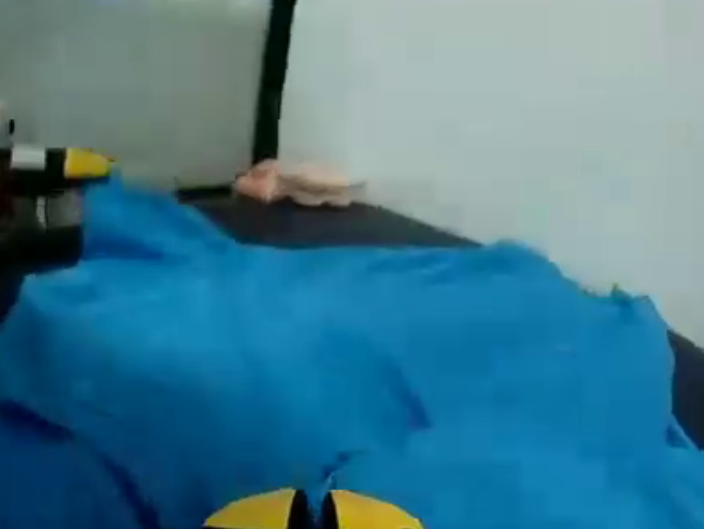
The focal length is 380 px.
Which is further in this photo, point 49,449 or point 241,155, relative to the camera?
point 241,155

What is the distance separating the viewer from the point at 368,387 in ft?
0.55

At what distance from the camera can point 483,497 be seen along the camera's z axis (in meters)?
0.11

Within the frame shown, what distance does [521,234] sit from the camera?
22.22 inches

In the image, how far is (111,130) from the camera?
0.68m

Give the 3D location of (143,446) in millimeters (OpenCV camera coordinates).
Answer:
(-74, 63, 107)

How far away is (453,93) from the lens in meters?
0.60

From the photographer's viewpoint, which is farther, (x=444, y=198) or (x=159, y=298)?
(x=444, y=198)

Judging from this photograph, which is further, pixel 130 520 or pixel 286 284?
pixel 286 284

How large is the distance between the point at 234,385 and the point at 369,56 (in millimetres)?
756

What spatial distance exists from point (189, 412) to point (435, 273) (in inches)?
10.71

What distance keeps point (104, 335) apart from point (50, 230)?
29.6 centimetres

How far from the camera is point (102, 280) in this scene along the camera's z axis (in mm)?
209

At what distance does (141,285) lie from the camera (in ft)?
0.71

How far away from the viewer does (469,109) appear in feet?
1.94

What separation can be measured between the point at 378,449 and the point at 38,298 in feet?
0.67

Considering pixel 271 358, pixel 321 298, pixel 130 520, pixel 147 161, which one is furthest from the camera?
pixel 147 161

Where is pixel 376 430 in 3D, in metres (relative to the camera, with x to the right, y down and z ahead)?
(0.011, 0.066, 0.140)

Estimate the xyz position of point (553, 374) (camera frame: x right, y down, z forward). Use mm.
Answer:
(125, 63, 200)

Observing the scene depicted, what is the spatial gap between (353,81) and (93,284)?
2.337ft

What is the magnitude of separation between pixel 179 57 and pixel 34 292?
0.79 meters

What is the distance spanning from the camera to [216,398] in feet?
0.46

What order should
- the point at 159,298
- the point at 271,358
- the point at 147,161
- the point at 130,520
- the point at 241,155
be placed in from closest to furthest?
the point at 130,520, the point at 271,358, the point at 159,298, the point at 147,161, the point at 241,155
